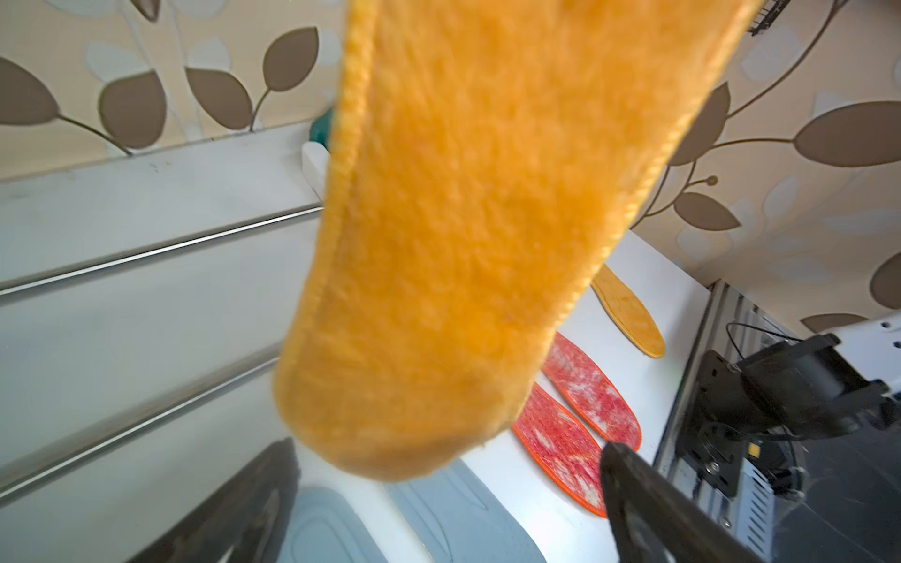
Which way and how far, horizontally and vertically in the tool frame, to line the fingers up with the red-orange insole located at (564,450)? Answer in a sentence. The gripper should go 12.4 cm to the right and 21.9 cm down.
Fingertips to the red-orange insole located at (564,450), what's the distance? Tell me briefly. About 30.0 cm.
